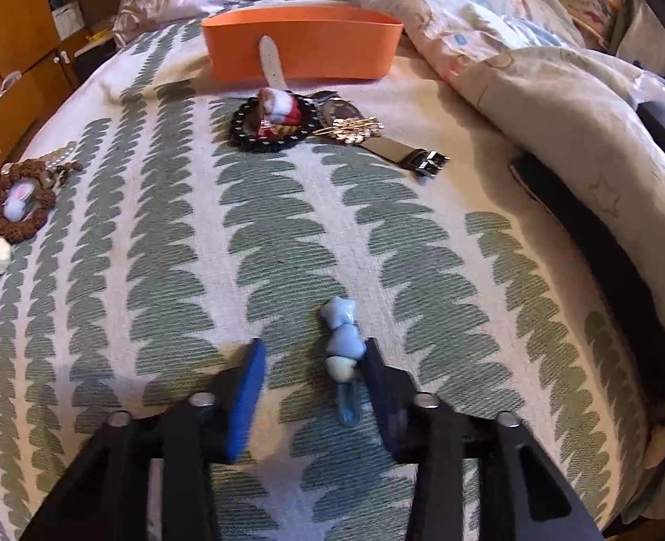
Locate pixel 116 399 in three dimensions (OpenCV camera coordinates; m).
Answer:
(-0.109, 0.066, 0.104)

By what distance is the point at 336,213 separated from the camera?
0.486 ft

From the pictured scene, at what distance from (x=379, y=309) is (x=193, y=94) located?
279 mm

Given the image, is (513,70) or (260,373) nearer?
(260,373)

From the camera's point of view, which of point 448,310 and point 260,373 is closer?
point 260,373

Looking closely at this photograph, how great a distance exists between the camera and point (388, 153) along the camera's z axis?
183 millimetres

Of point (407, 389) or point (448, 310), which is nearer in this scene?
point (407, 389)

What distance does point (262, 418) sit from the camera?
4.22 inches

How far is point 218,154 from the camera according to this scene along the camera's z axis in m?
0.168

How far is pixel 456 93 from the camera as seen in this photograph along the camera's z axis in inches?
9.58

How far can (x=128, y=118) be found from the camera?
240 mm

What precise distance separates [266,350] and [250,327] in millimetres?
13

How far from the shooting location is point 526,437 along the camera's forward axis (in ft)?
0.169

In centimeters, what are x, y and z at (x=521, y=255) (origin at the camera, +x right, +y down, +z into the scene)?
(12.2, -1.0, 15.5)

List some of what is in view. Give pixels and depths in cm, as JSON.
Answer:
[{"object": "orange box", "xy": [301, 47], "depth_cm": 19.8}]

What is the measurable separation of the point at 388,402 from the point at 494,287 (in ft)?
0.334

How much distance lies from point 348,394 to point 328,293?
45 millimetres

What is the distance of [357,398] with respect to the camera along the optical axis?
0.108m
